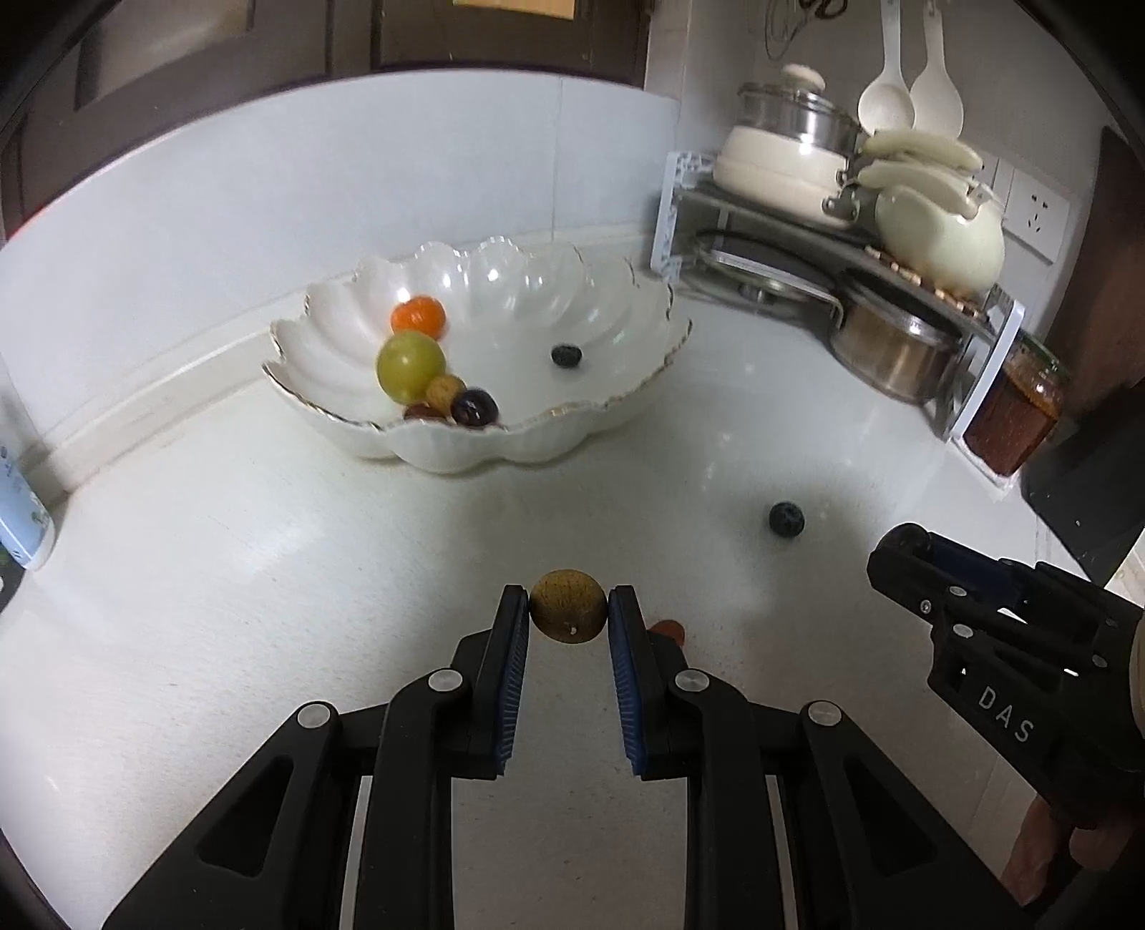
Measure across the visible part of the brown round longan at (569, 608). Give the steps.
Real size: about 2.2 cm
Edge pixels: (569, 569), (569, 644)
Apparent size = 644 - 569 = 75 px
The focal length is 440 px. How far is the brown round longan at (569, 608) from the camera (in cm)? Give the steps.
Distance = focal length * real size / apparent size = 440 * 2.2 / 75 = 12.9 cm
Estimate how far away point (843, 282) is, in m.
0.357
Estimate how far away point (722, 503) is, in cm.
25.2
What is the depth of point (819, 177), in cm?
30.5
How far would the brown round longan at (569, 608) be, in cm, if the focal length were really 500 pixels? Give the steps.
Distance = focal length * real size / apparent size = 500 * 2.2 / 75 = 14.7 cm
